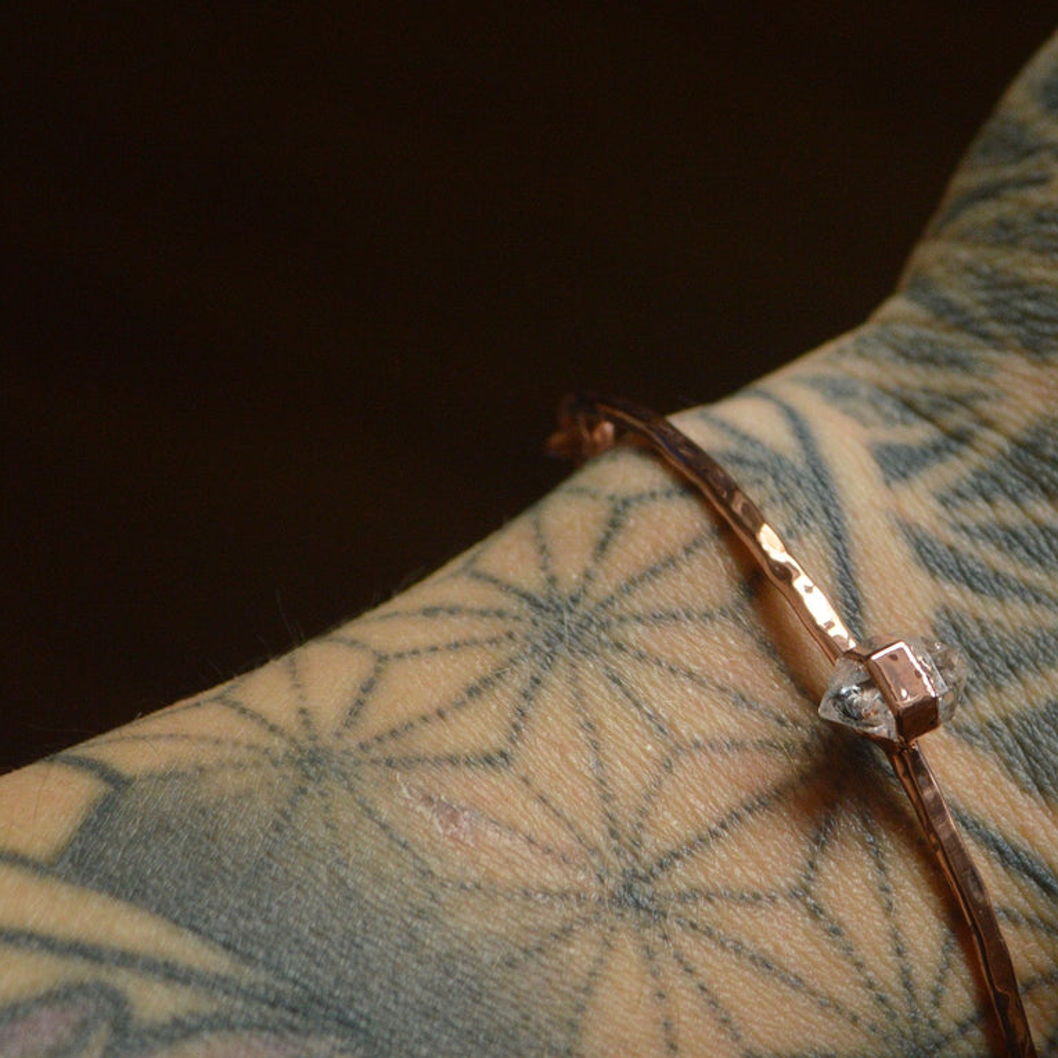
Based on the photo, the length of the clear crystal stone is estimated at 1 cm.
